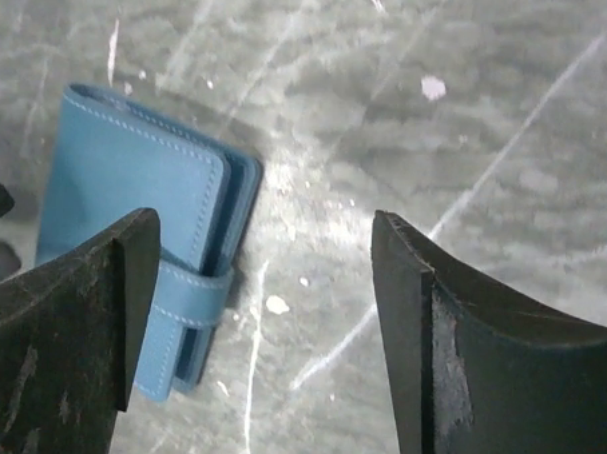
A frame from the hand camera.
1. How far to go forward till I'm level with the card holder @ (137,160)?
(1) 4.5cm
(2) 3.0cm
(1)
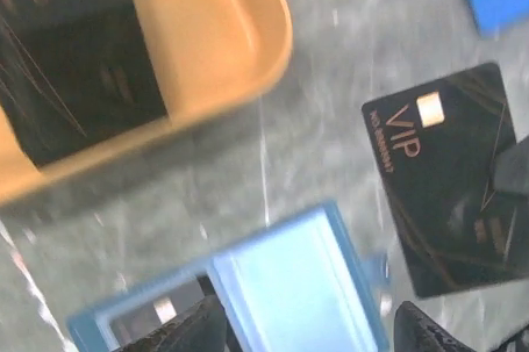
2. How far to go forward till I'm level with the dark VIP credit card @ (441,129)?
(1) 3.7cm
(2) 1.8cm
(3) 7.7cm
(3)
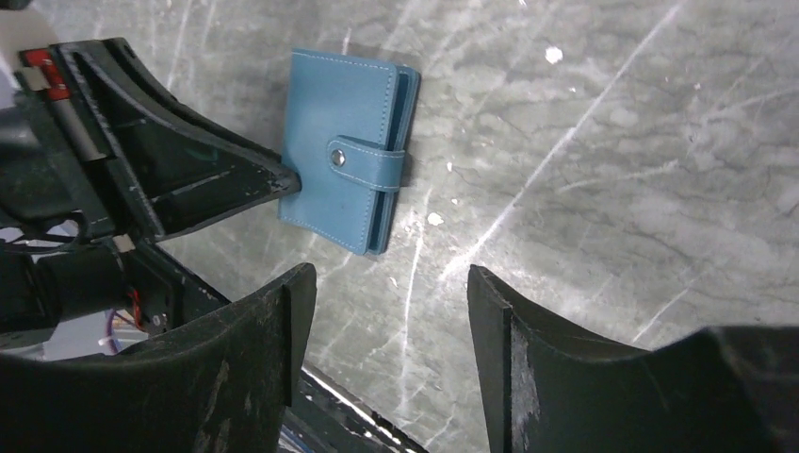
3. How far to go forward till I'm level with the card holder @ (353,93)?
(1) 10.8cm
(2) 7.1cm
(1)
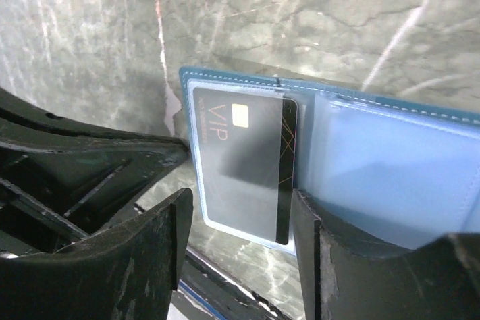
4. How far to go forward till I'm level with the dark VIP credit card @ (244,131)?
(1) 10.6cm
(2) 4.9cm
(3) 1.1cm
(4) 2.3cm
(4)
